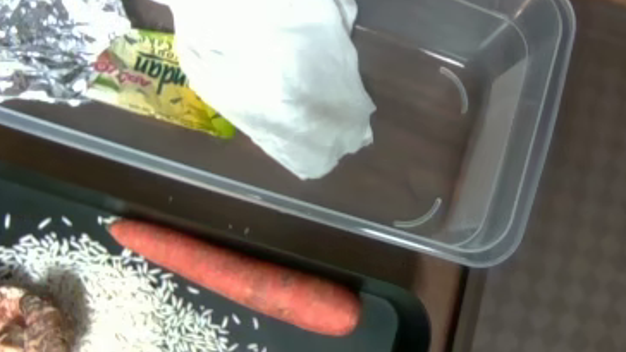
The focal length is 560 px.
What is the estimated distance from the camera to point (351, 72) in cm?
30.2

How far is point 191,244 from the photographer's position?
0.298 meters

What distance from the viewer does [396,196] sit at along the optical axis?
0.322 m

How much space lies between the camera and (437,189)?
0.323 m

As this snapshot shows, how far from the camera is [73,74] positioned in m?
0.308

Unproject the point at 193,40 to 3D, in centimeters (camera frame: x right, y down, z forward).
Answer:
(-6.1, -7.2, 31.2)

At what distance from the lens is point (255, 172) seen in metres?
0.316

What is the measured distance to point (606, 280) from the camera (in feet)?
1.029

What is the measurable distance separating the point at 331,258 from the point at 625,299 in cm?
18.1

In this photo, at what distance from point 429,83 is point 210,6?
0.424ft

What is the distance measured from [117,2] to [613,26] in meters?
0.294

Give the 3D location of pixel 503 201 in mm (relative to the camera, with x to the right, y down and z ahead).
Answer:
(83, 11, 235)

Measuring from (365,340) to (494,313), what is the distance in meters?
0.077

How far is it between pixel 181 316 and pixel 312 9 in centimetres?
17.6

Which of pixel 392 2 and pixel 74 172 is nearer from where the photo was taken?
pixel 392 2

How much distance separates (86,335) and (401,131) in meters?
0.201

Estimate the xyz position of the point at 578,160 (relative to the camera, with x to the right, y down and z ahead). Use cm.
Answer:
(16.4, -1.0, 32.5)

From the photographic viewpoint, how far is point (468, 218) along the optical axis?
26.9 centimetres

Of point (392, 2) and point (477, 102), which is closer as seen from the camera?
point (392, 2)

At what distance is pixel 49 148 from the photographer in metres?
0.328

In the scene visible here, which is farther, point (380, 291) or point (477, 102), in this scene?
point (477, 102)
